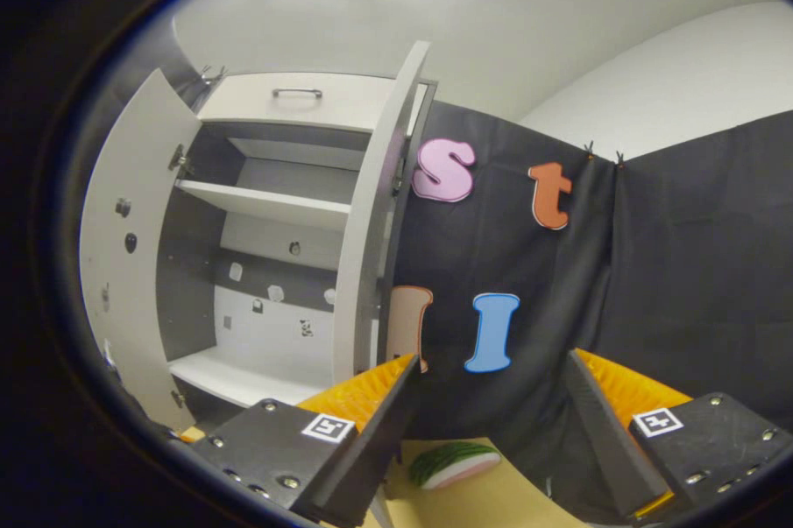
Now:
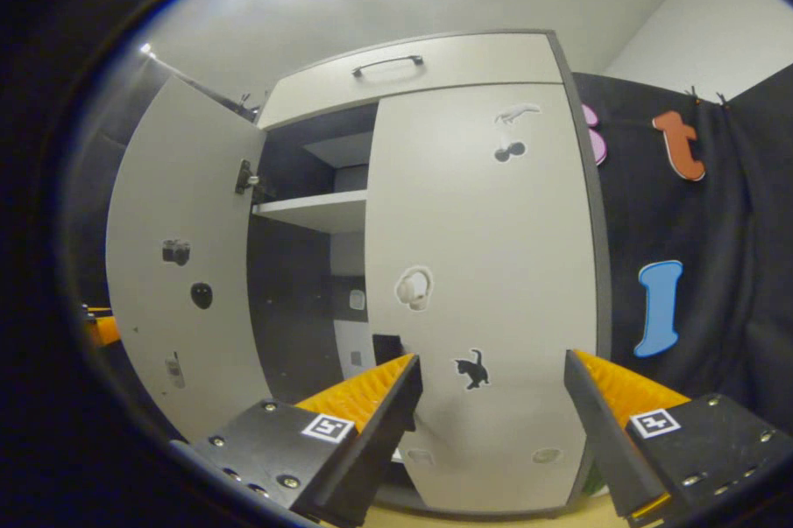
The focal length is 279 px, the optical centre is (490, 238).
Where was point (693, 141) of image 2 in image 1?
[565, 193]
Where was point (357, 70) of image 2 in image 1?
[276, 91]
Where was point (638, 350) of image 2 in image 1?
[468, 365]
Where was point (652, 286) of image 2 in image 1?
[485, 313]
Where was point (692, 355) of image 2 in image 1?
[525, 380]
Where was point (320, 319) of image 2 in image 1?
[204, 281]
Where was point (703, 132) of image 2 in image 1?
[581, 186]
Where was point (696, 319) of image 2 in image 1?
[529, 349]
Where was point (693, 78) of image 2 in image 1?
[598, 135]
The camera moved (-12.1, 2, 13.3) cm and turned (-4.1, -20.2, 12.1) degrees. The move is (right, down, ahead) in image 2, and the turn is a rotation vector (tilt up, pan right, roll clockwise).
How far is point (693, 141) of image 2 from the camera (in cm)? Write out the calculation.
Same point in image 1: (565, 193)
Lens distortion: too large to triangulate
Estimated depth ~ 68.9 cm
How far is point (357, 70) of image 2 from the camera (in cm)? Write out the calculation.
Same point in image 1: (276, 91)
Lens distortion: too large to triangulate
Estimated depth ~ 31.7 cm
